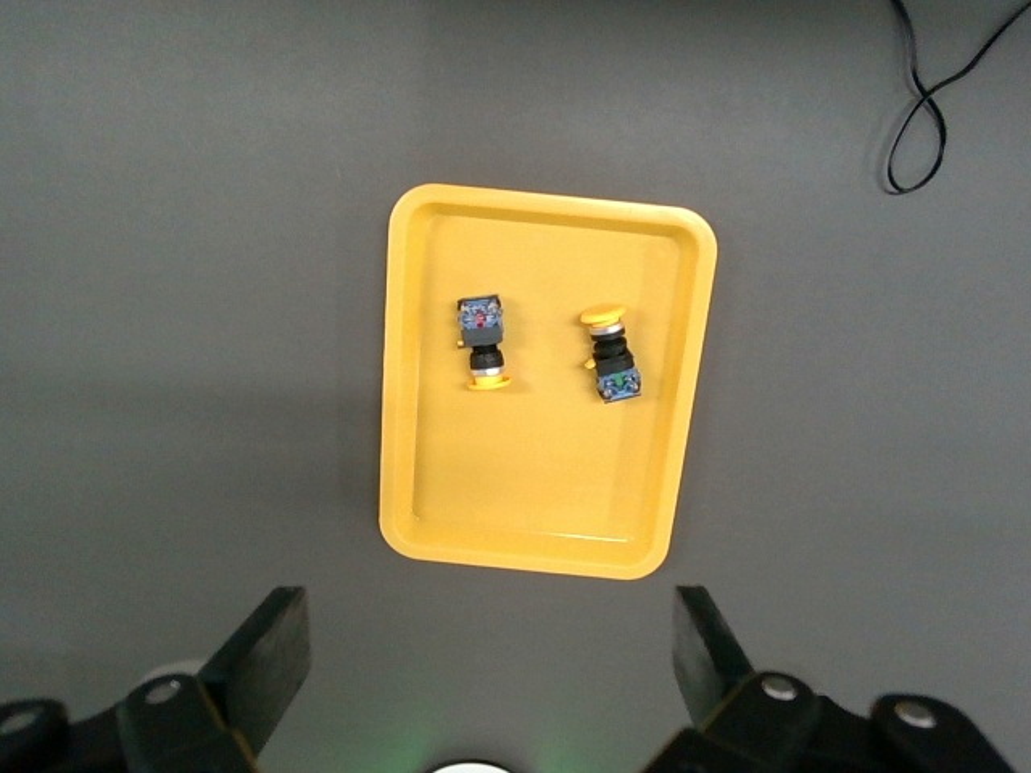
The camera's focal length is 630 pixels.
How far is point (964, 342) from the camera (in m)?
0.531
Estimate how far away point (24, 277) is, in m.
0.553
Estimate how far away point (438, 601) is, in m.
0.618
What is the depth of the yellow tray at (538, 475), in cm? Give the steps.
Actual span ~ 32.9 cm
Edges: (520, 567), (557, 197)
Apparent span = sqrt((557 - 520)**2 + (567 - 197)**2) = 372 px
Depth = focal length * actual span / apparent span = 630 * 32.9 / 372 = 55.7 cm
